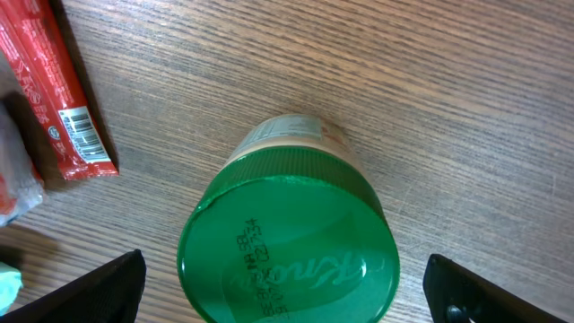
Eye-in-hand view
<question>I'm aiming for the red stick pack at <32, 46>: left or right from here?</question>
<answer>Left, judging by the image.</answer>
<question>Distance and direction, both horizontal and vertical, from the gripper's aim to the green cap? In cm, please.</question>
<answer>Move 0.1cm to the right and 1.5cm up to align with the green cap.</answer>
<question>How far past the fingertips, in the pointing direction, is the red stick pack? In cm, please.</question>
<answer>7.7cm along the approach axis.</answer>
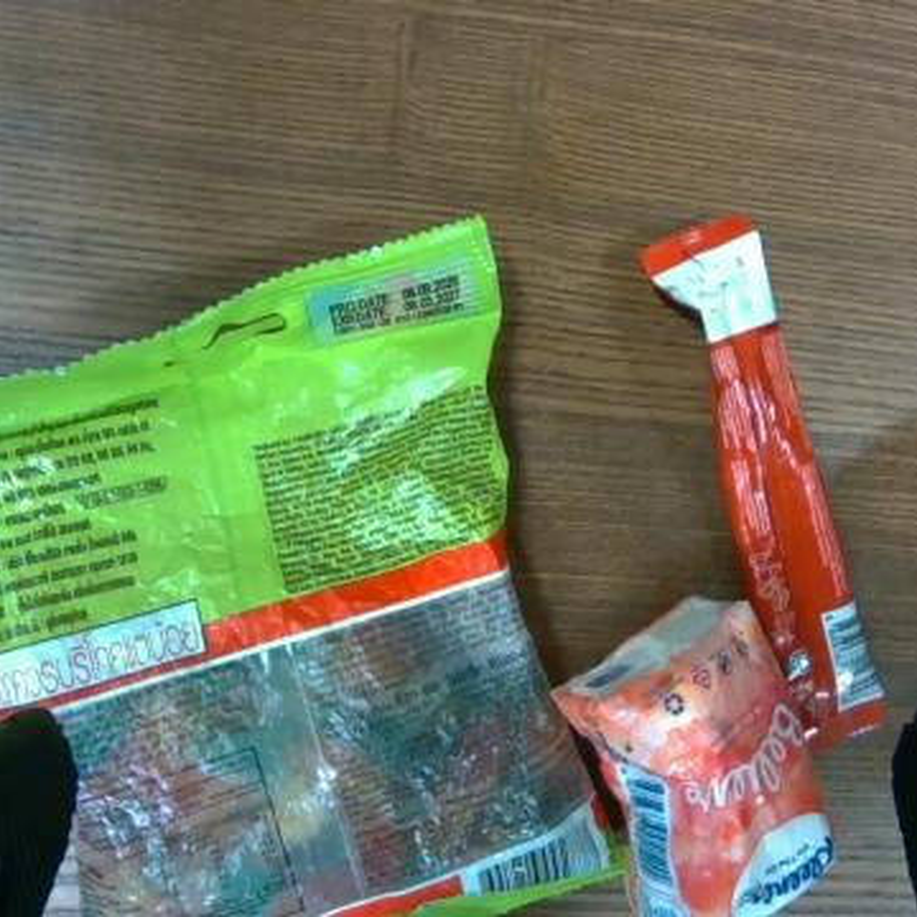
<question>I'm aiming for the red-orange packet at <704, 263>: left or right from here?</question>
<answer>Right, judging by the image.</answer>
<question>How far past the fingertips, in the pointing direction, is the red-orange packet at <704, 263>? In cm, please.</question>
<answer>15.1cm along the approach axis.</answer>
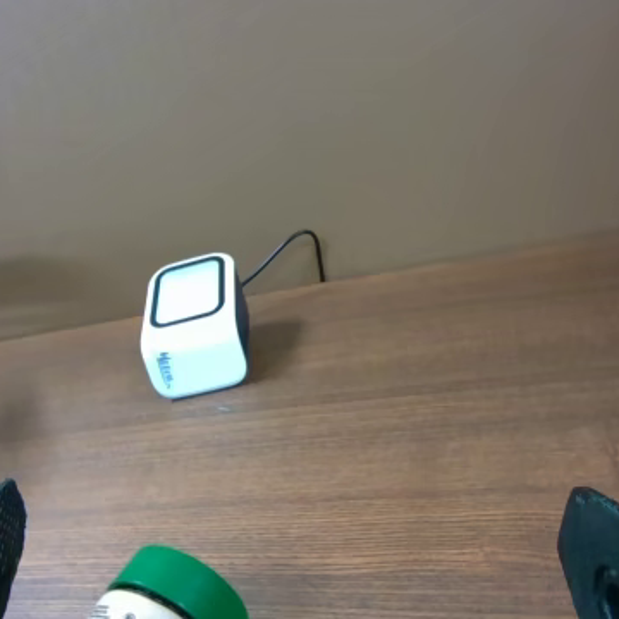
<question>I'm aiming for the green cap: left or right from here?</question>
<answer>Left, judging by the image.</answer>
<question>How far past the fingertips, in the pointing direction, is the green cap? In cm, please.</question>
<answer>10.1cm along the approach axis.</answer>
